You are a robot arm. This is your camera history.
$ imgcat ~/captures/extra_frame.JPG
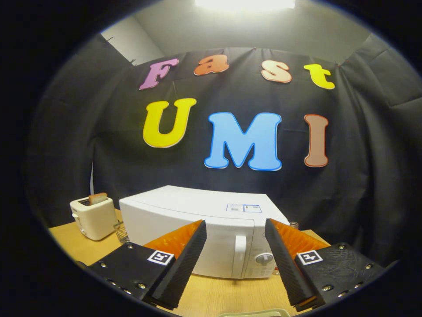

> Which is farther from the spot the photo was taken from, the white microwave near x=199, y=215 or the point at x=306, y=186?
the point at x=306, y=186
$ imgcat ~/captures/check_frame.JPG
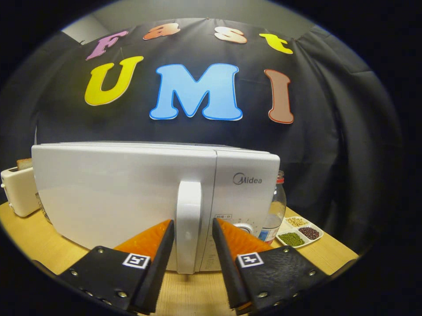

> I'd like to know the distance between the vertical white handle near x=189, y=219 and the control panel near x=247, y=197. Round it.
7 cm
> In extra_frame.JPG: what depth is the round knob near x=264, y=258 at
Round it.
22 cm
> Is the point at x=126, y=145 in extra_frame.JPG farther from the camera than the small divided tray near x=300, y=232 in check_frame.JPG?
yes
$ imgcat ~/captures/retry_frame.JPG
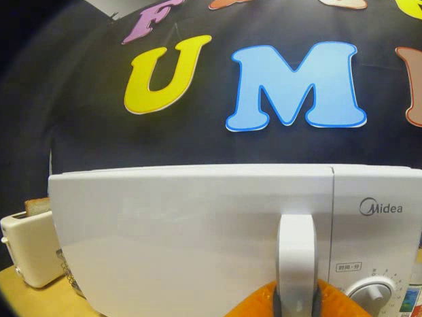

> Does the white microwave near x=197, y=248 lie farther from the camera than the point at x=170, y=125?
no
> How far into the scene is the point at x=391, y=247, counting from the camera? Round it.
10 cm
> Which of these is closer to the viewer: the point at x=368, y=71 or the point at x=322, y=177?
the point at x=322, y=177
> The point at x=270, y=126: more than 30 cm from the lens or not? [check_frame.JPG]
yes
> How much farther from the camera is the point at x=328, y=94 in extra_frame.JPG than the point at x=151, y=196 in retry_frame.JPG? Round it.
38 cm
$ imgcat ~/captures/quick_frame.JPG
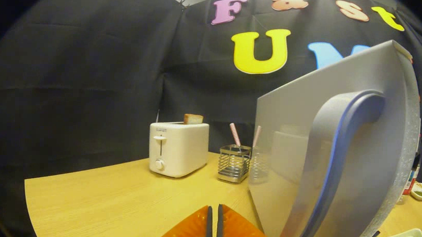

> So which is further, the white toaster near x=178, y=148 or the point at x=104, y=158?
the point at x=104, y=158
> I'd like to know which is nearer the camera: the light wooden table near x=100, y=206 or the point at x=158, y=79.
the light wooden table near x=100, y=206
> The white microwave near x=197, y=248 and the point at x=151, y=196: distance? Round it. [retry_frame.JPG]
6 cm
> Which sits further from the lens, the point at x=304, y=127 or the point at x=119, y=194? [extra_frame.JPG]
the point at x=119, y=194
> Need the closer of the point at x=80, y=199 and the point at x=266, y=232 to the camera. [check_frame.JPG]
the point at x=80, y=199
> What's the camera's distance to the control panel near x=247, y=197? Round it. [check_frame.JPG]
14 cm
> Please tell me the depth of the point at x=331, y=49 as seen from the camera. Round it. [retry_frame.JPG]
47 cm
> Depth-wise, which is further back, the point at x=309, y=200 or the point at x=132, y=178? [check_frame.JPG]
the point at x=309, y=200
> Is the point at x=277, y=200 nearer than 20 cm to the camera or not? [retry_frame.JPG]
yes
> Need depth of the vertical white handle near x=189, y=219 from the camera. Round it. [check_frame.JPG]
11 cm
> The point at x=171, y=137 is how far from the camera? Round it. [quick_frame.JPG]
44 cm
